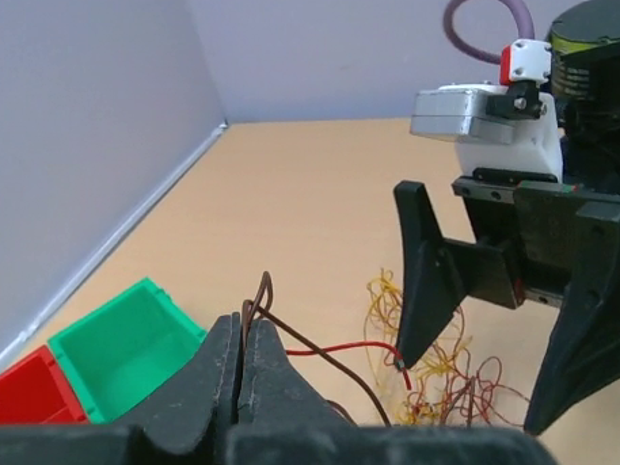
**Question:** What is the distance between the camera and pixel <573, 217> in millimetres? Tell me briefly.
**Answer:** Around 273 millimeters.

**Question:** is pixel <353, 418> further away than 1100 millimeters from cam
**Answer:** no

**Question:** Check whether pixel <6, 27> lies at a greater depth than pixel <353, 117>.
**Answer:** no

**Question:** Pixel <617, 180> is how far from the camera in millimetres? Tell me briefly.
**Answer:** The camera is 322 millimeters from pixel <617, 180>.

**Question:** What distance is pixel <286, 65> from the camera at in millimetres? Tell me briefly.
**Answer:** 920 millimeters from the camera.

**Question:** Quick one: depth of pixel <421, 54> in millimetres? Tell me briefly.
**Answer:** Maybe 823 millimeters.

